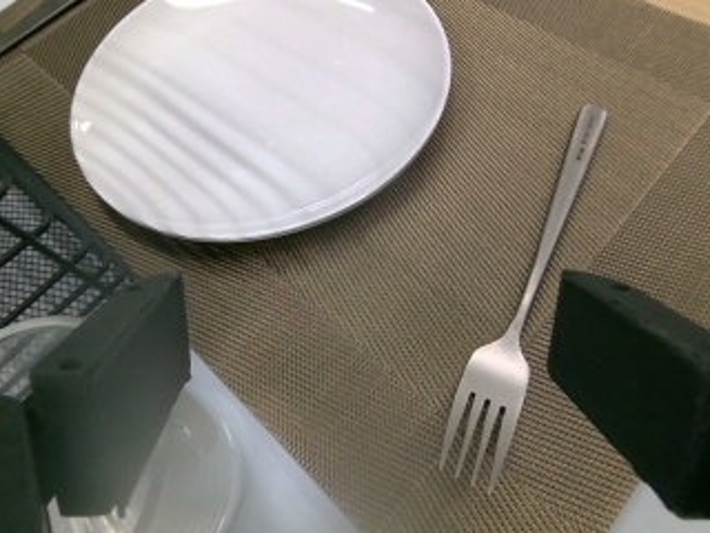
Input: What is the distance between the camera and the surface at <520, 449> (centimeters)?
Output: Approx. 18 cm.
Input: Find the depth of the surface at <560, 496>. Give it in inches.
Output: Approx. 7 in.
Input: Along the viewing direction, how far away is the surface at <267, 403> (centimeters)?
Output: Approx. 19 cm.
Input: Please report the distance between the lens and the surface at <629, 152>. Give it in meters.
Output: Approx. 0.23 m.
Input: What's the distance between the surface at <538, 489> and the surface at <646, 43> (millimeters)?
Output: Approx. 232 mm.
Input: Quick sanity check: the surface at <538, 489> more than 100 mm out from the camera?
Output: Yes.
